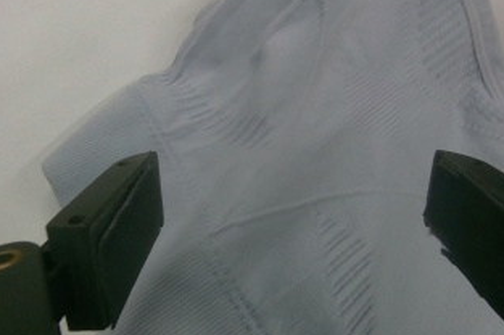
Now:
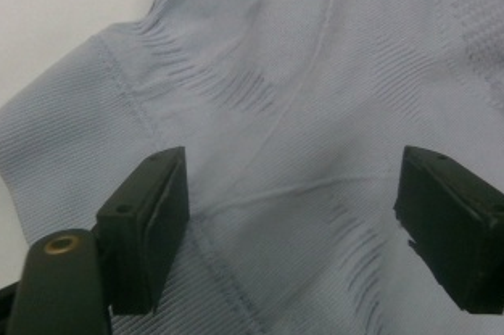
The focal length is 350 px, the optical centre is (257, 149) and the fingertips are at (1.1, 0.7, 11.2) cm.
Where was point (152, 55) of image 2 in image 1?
[177, 102]
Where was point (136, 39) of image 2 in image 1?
[164, 89]
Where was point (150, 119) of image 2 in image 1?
[175, 156]
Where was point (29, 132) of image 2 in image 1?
[81, 167]
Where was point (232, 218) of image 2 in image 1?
[233, 234]
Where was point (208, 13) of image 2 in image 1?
[220, 63]
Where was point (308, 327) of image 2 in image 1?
[296, 325]
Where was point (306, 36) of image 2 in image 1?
[299, 75]
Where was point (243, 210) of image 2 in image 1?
[242, 227]
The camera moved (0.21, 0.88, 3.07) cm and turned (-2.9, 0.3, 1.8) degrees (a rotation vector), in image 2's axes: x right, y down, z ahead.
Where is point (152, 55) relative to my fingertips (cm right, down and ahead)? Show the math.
Match in image 1: (177, 102)
Lens distortion: small
Without the rotation = (177, 102) rotated by (2.9, -0.3, -1.8) degrees = (173, 86)
Parallax in y = 86 − 55 = 31 px
Pixels from centre = 86 − 149 = -63 px
Depth = (focal length × move down − pixels from centre × move ahead) / parallax = (350 × 0.88 − (-63) × 3.07) / 31 = (308 − (-193.41)) / 31 = 501.41 / 31 = 16.2 cm
Right of the camera = (x − centre x) × depth / focal length = (152 − 257) × 16.2 / 350 = -4.9 cm
Down from the camera = (y − centre y) × depth / focal length = (55 − 149) × 16.2 / 350 = -4.4 cm
From the fingertips = (right, down, depth) − fingertips = (-4.9, -4.4, 16.2) − (1.1, 0.7, 11.2) = (-6.0, -5.1, 5.0) cm
Between the fingers? no
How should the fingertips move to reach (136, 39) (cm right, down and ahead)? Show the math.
Match in image 1: (164, 89)
Lens distortion: small
Without the rotation = (164, 89) rotated by (2.9, -0.3, -1.8) degrees = (159, 74)
Parallax in y = 74 − 39 = 35 px
Pixels from centre = 74 − 149 = -75 px
Depth = (focal length × move down − pixels from centre × move ahead) / parallax = (350 × 0.88 − (-75) × 3.07) / 35 = (308 − (-230.25)) / 35 = 538.25 / 35 = 15.4 cm
Right of the camera = (x − centre x) × depth / focal length = (136 − 257) × 15.4 / 350 = -5.3 cm
Down from the camera = (y − centre y) × depth / focal length = (39 − 149) × 15.4 / 350 = -4.8 cm
From the fingertips = (right, down, depth) − fingertips = (-5.3, -4.8, 15.4) − (1.1, 0.7, 11.2) = (-6.4, -5.5, 4.2) cm
Between the fingers? no
